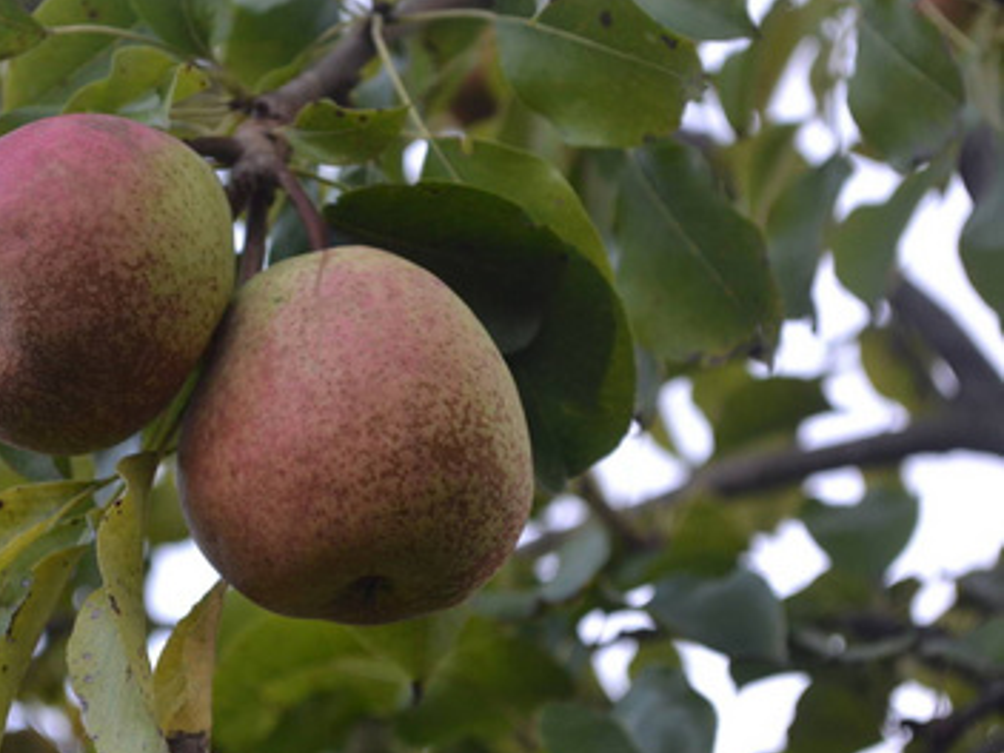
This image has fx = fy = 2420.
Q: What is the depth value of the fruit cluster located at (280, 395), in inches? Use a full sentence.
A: The camera is separated from the fruit cluster located at (280, 395) by 17.9 inches.
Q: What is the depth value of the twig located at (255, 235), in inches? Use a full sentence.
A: The camera is separated from the twig located at (255, 235) by 20.2 inches.
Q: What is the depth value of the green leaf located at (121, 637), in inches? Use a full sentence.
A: The camera is separated from the green leaf located at (121, 637) by 17.8 inches.
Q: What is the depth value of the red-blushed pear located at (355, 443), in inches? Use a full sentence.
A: The camera is separated from the red-blushed pear located at (355, 443) by 17.5 inches.
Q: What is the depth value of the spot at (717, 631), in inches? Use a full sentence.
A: The camera is separated from the spot at (717, 631) by 25.0 inches.
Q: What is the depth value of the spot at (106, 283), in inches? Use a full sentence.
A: The camera is separated from the spot at (106, 283) by 17.9 inches.
